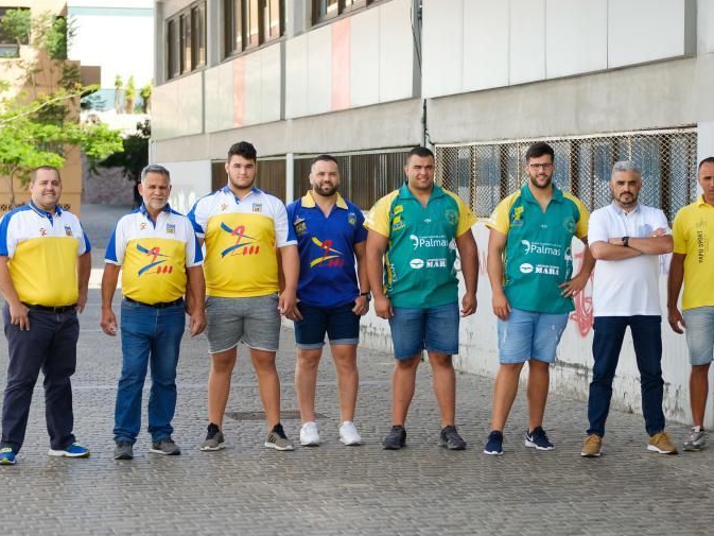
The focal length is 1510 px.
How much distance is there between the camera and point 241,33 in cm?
2406

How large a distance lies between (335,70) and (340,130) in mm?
751

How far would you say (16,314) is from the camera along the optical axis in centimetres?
873

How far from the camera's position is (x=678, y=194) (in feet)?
36.5

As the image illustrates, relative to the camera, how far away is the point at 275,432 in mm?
9396

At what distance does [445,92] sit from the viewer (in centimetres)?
1518

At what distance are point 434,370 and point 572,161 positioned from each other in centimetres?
376

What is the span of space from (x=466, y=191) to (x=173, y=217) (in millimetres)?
6394

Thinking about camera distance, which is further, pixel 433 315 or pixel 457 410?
pixel 457 410

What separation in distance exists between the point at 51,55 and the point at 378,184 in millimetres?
31715

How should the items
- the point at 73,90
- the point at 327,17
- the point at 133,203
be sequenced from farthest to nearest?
the point at 133,203, the point at 73,90, the point at 327,17

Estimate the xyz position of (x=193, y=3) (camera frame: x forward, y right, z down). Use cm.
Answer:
(2810, -304, -491)

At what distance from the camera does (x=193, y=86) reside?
2682cm

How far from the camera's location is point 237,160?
923cm

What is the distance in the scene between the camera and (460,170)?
15.2m

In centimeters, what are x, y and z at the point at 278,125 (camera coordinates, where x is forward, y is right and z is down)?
(2118, -110, -199)

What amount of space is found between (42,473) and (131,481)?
0.58 metres

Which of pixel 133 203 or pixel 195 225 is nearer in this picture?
pixel 195 225

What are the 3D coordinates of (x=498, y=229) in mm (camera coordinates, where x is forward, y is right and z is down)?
(9235, 863, -234)

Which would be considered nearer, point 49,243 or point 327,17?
point 49,243

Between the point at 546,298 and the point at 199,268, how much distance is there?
6.93 ft

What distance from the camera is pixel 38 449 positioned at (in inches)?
368

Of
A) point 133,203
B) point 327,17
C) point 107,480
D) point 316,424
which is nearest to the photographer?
point 107,480
